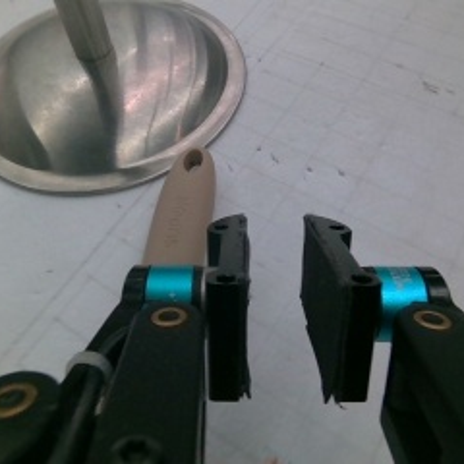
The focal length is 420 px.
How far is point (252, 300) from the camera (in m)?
0.160
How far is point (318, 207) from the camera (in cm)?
18.0
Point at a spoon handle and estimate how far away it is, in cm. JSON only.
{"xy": [182, 211], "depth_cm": 16.0}
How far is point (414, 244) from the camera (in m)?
0.169
